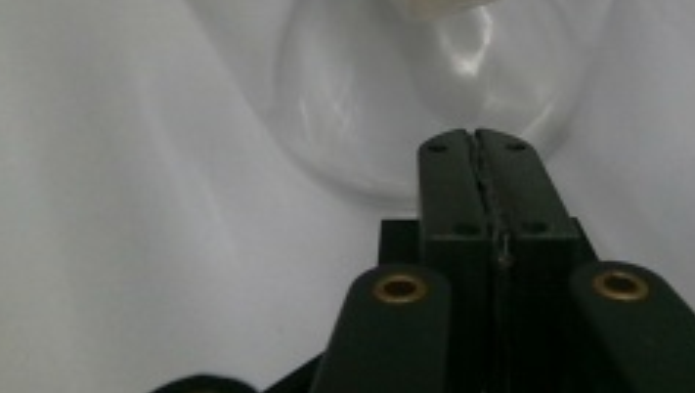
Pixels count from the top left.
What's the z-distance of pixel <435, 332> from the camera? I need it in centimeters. 6.4 centimeters
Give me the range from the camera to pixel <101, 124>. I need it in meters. 0.158 meters
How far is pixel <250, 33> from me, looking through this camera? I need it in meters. 0.157 meters
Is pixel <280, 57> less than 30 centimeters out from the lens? Yep
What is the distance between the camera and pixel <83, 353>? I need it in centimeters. 13.8 centimeters
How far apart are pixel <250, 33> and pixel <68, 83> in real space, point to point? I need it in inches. 1.9 inches
